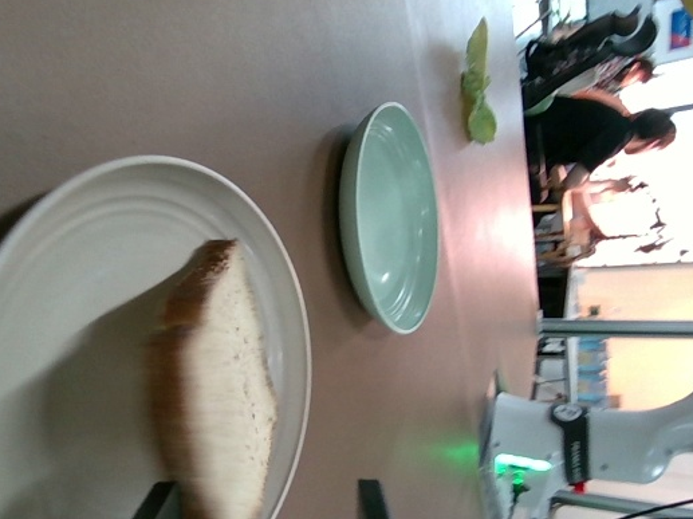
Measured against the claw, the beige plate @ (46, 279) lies left.
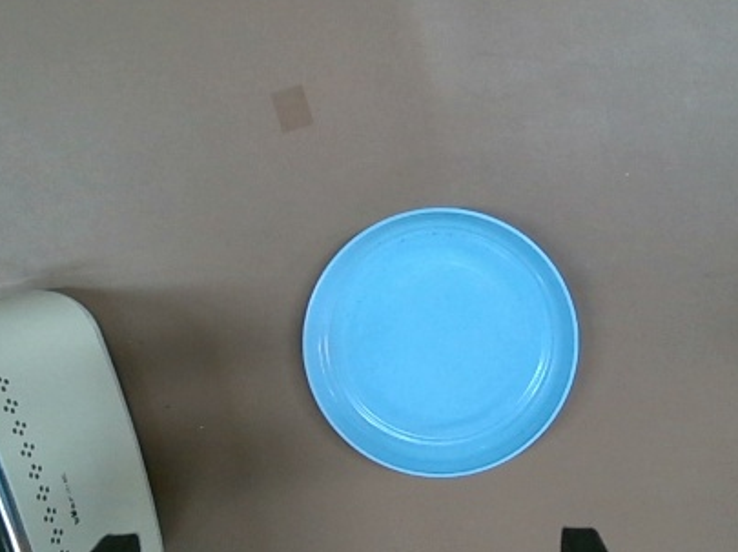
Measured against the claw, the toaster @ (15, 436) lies left.
